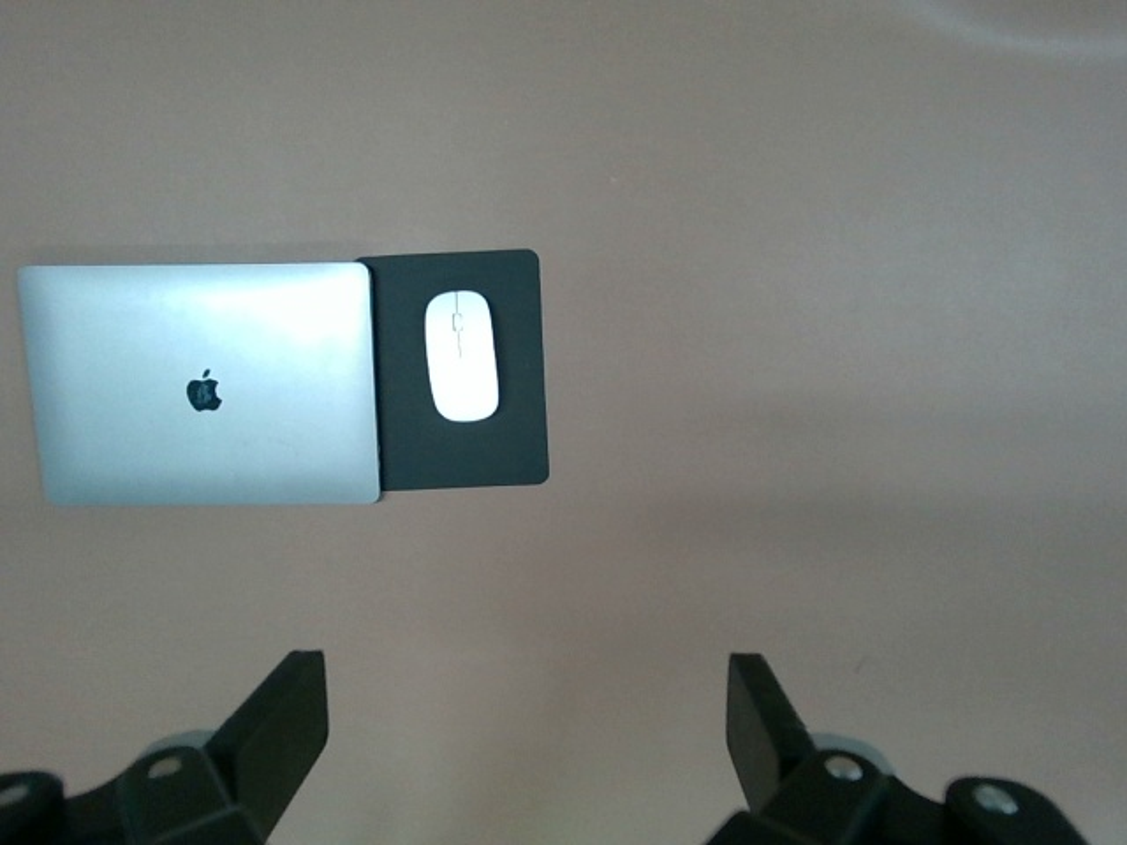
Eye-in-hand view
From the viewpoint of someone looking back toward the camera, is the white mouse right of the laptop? No
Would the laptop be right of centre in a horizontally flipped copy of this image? Yes
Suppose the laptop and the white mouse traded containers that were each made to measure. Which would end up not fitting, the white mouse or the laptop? The laptop
